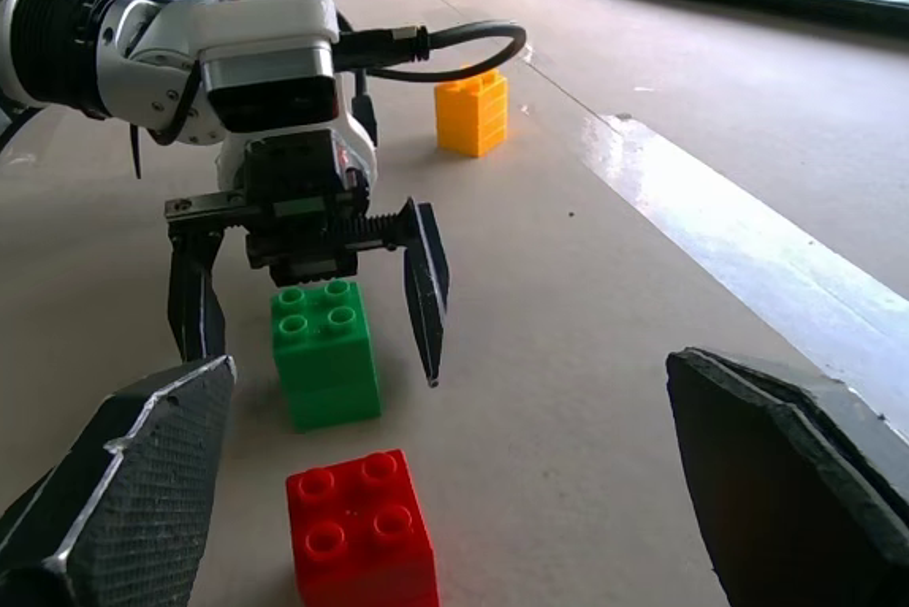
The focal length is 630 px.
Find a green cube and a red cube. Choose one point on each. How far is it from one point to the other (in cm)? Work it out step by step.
Green cube: pixel (322, 346), depth ~ 19.9 cm
Red cube: pixel (361, 539), depth ~ 14.2 cm
Difference across the image ~ 4.4 cm
Depth difference = 19.9 - 14.2 = 5.7 cm
Straight-line distance = sqrt(difference across the image**2 + depth difference**2) = sqrt(4.4**2 + 5.7**2) = 7.2 cm
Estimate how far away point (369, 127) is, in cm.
26.8
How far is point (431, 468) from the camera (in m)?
0.198
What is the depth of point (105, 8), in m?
0.277
